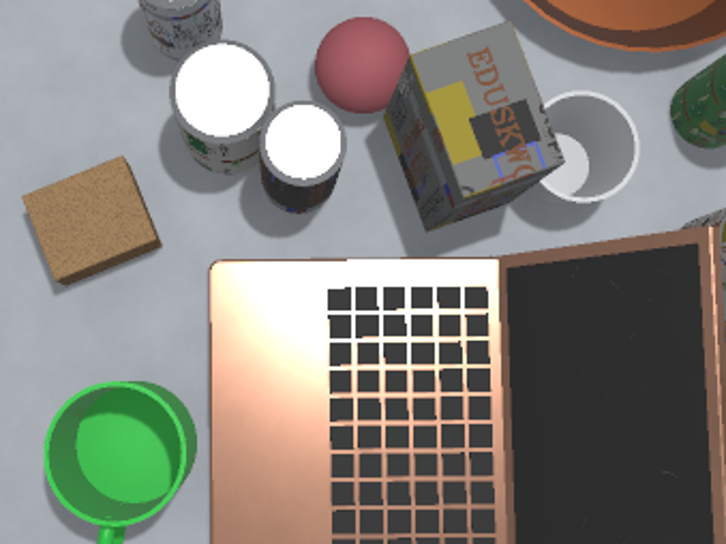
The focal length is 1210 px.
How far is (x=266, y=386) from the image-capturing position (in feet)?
2.740

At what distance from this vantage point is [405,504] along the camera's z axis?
0.835 m

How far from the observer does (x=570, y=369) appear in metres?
0.790

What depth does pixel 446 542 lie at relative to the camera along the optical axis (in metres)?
0.835

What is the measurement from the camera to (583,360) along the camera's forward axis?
30.74 inches

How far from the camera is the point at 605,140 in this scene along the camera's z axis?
84.2cm

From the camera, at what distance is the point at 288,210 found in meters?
0.847

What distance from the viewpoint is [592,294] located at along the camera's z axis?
776 millimetres

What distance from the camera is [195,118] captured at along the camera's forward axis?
2.417 feet
